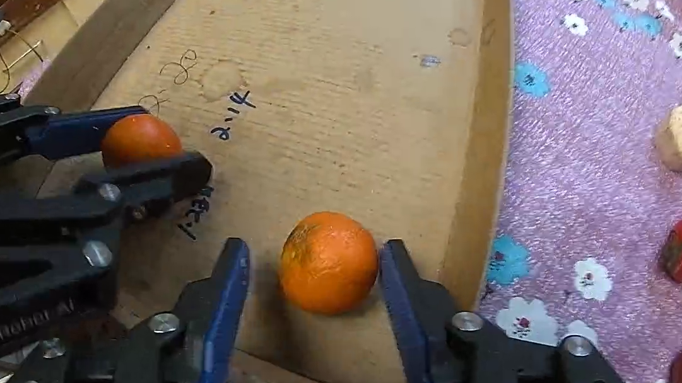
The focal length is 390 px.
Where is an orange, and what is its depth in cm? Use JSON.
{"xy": [327, 256], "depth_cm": 11.4}
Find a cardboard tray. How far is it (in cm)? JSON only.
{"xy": [356, 6], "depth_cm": 21.5}
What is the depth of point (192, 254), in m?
0.14
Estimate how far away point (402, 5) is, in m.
0.21
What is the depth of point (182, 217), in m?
0.15
